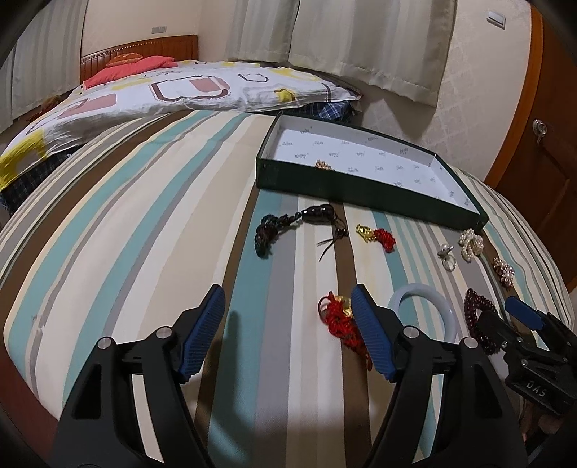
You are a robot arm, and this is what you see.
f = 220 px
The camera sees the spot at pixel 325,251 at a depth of 18.0 centimetres.
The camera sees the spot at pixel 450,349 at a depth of 6.3 centimetres.
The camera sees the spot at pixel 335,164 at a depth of 30.1 centimetres.
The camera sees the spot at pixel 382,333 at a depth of 7.6 centimetres.
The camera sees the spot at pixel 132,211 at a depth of 17.8 centimetres.
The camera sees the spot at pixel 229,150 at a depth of 28.8 centimetres.
